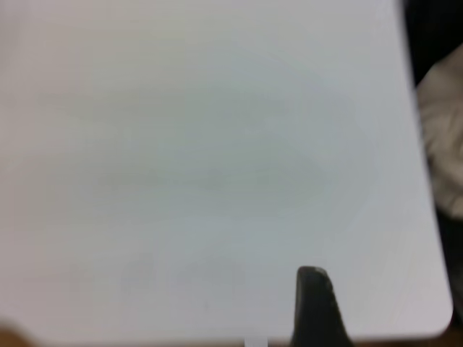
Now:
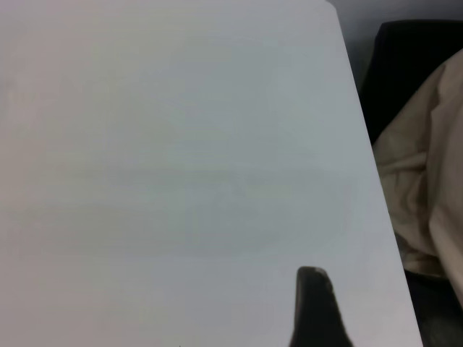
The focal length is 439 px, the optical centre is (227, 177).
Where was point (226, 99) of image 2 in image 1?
[252, 41]
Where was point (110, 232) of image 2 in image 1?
[135, 187]
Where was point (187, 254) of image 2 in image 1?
[213, 210]
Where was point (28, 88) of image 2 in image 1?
[43, 34]
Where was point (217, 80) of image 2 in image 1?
[242, 19]
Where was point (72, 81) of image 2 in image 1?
[88, 25]
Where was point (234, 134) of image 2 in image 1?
[261, 80]
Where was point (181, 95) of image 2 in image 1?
[204, 37]
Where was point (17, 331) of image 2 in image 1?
[47, 286]
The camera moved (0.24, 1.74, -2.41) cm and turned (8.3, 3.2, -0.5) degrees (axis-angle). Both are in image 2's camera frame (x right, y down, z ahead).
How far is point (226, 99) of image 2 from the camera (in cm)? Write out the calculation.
In image 1: (252, 41)
Lens distortion: small
Without the rotation = (252, 41) rotated by (-8.3, -3.2, 0.5) degrees = (228, 108)
Disparity in y = 108 - 99 = 9 px, too small to triangulate
Depth by eye ≈ 60.5 cm
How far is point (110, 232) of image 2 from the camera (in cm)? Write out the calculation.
In image 1: (135, 187)
Lens distortion: small
Without the rotation = (135, 187) rotated by (-8.3, -3.2, 0.5) degrees = (107, 251)
Disparity in y = 251 - 232 = 19 px
Pixels from centre = 251 - 177 = 74 px
Depth = (focal length * move down - pixels from centre * move ahead) / disparity = (439 * 1.74 - 74 * (-2.41)) / 19 = (763.86 - (-178.34)) / 19 = 942.2 / 19 = 49.6 cm
